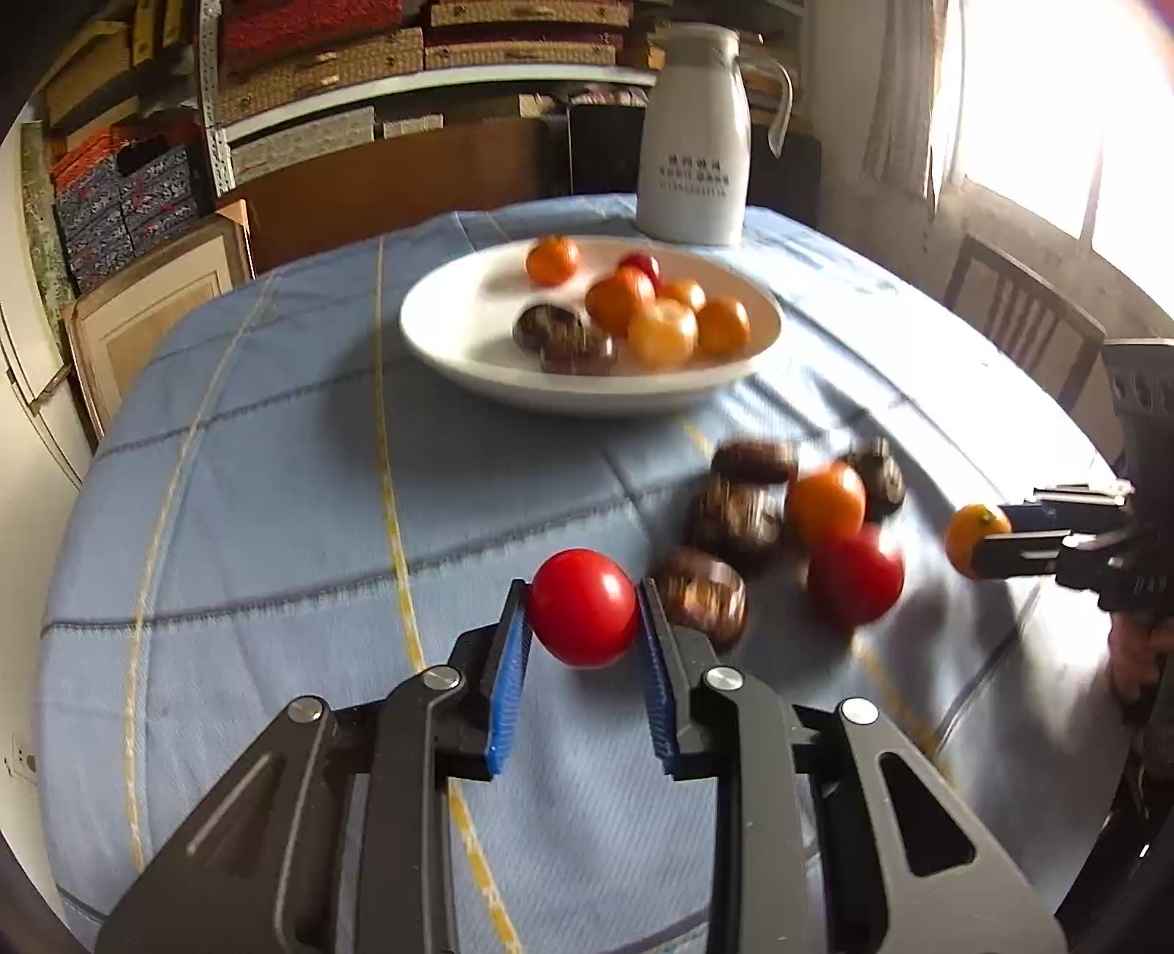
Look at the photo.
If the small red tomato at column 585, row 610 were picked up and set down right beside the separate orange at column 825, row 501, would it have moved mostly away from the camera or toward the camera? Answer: away from the camera
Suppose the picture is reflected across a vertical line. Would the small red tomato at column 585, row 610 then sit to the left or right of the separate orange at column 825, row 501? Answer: right
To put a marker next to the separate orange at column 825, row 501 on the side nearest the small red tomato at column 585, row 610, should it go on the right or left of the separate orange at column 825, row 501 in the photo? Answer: left
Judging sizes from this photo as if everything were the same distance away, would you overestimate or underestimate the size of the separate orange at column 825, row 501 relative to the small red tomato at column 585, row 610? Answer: underestimate
